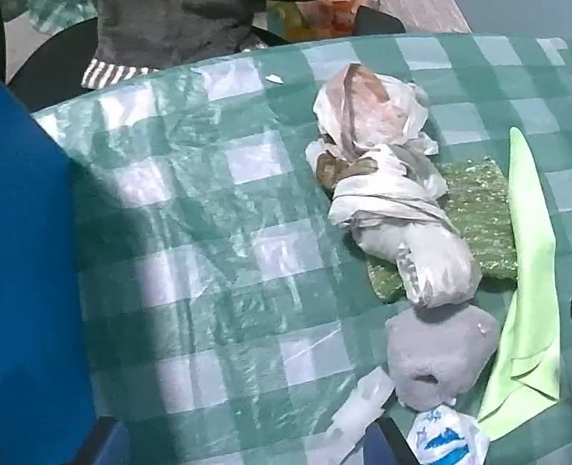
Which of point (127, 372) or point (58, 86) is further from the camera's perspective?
point (58, 86)

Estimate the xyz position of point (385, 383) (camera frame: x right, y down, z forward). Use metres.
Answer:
(0.055, 0.079, 0.221)

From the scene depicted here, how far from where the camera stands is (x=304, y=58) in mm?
290

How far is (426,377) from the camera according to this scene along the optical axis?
0.194 metres

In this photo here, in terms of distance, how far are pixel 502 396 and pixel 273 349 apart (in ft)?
0.465

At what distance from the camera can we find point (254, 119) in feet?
0.900

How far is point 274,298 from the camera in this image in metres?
0.242

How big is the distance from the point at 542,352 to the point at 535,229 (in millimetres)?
73

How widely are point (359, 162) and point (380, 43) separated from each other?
130 millimetres

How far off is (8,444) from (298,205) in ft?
0.641

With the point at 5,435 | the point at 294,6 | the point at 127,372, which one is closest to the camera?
the point at 5,435

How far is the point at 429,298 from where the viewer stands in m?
0.187

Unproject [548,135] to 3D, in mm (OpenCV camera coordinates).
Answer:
(199, -81, 287)

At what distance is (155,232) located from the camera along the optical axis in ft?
0.818

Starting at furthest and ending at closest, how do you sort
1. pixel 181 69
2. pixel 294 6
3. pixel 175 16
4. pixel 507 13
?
pixel 294 6
pixel 507 13
pixel 175 16
pixel 181 69

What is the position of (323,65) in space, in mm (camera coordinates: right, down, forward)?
(27, -116, 289)

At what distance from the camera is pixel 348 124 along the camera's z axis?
0.232 metres

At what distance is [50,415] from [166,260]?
11.1 cm

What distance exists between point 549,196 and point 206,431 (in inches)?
10.76

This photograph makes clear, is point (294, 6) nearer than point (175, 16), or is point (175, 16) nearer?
point (175, 16)

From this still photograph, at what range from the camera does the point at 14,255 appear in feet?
0.534

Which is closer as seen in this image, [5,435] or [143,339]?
[5,435]

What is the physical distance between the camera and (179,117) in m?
0.273
